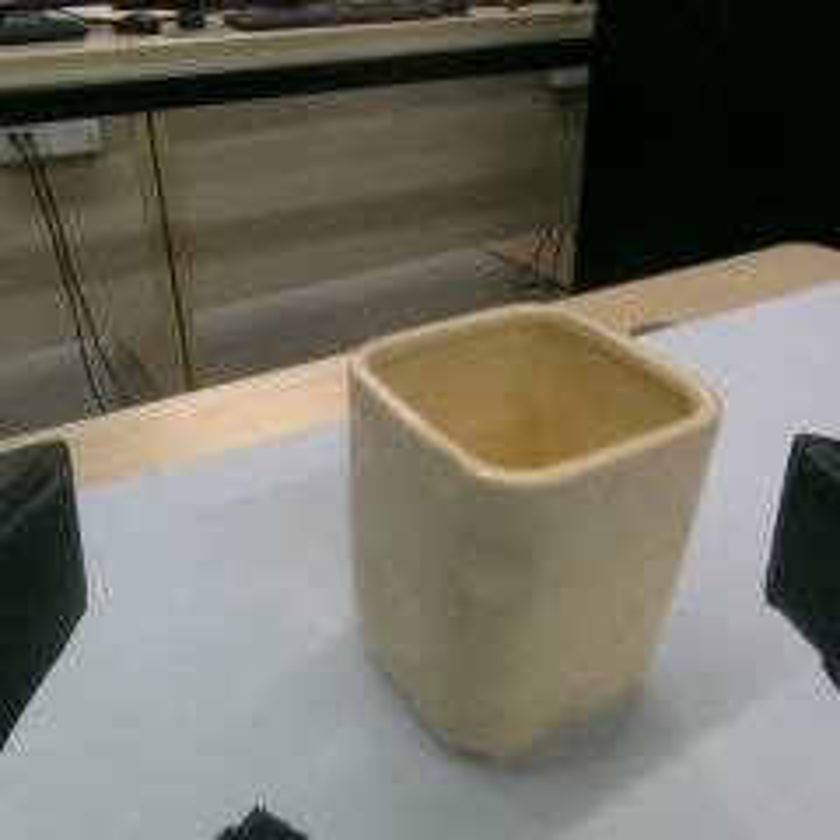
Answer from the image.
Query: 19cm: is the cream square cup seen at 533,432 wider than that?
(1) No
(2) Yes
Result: 1
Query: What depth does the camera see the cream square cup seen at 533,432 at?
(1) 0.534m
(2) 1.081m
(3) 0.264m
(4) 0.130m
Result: 3
